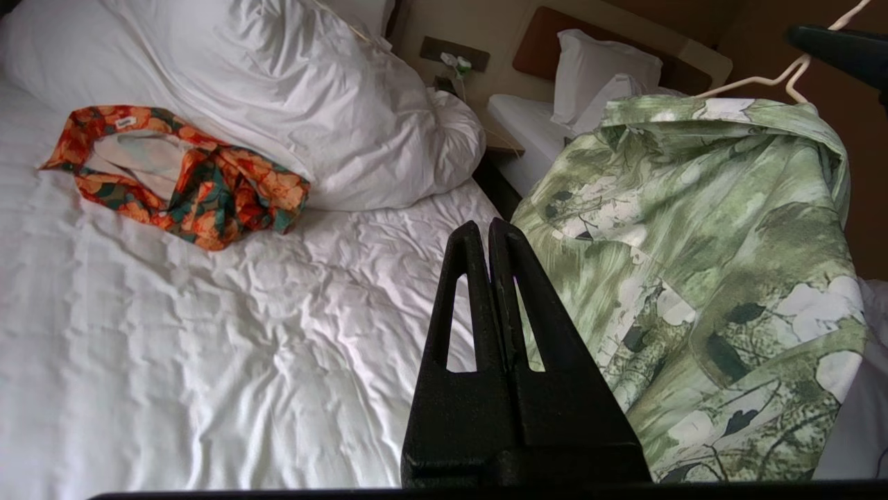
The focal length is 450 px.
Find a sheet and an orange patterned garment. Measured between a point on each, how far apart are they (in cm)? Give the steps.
Sheet: pixel (208, 370), depth ≈ 64.1 cm
Orange patterned garment: pixel (186, 182), depth ≈ 79.3 cm
Offset across the image ≈ 31.9 cm
Depth offset = 79.3 - 64.1 = 15.2 cm
Total distance = √(offset across the image² + depth offset²) = √(31.9² + 15.2²) = 35.3 cm
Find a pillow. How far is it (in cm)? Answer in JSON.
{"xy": [624, 82], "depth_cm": 191.3}
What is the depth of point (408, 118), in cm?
107.0
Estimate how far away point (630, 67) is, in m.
2.231
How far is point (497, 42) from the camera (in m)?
2.017
